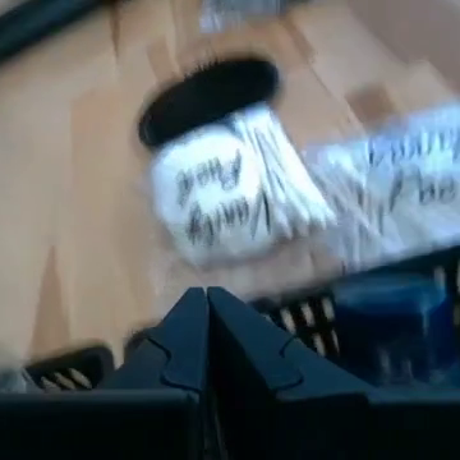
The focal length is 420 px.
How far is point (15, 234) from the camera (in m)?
0.279
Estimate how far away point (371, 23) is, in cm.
25.0
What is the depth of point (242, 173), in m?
0.199
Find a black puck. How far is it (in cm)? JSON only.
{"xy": [210, 93], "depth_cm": 27.0}
